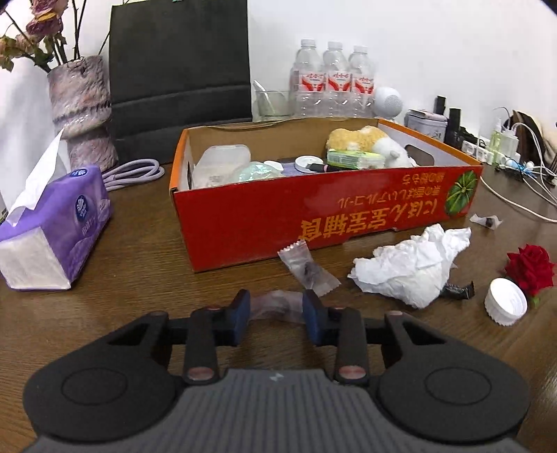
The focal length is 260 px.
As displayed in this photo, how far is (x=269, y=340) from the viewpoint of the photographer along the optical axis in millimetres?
149

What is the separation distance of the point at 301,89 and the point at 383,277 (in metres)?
0.452

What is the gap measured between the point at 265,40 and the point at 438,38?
522mm

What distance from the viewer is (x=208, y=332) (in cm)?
8.2

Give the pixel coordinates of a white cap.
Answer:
(504, 307)

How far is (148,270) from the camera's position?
20.0 cm

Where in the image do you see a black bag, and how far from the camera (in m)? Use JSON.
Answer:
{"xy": [180, 69], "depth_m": 0.354}

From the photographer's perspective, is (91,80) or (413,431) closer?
(413,431)

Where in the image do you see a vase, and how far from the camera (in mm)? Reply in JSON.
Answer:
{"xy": [82, 111], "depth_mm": 332}

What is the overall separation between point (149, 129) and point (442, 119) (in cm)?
71.2

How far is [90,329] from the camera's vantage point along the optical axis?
146mm

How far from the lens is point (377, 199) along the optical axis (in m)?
0.203

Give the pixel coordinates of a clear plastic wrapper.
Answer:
[274,307]

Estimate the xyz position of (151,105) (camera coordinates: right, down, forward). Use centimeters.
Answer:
(-21.6, -22.0, 37.1)

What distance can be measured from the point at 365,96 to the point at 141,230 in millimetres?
529

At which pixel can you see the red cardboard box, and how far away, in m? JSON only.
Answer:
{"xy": [312, 215], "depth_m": 0.194}

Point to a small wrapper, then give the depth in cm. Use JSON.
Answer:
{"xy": [485, 220], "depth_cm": 24.4}

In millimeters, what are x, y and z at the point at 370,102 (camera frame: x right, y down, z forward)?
(216, -306, 525)

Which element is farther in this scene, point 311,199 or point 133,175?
point 133,175

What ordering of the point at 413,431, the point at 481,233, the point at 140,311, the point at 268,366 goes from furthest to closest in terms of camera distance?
the point at 481,233 > the point at 140,311 > the point at 268,366 > the point at 413,431

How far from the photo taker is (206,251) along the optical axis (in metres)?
0.186

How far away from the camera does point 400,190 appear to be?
0.206 metres

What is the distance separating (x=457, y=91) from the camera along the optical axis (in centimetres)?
59.0
